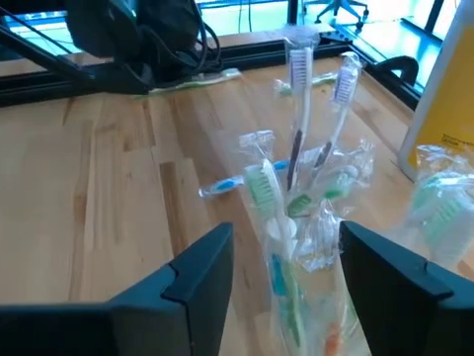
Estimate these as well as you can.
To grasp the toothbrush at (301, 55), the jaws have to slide right.
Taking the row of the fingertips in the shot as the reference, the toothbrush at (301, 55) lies above it.
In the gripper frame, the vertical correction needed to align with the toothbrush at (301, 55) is 57 millimetres up.
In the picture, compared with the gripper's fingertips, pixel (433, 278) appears lower.
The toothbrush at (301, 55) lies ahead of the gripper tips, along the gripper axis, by 161 millimetres.
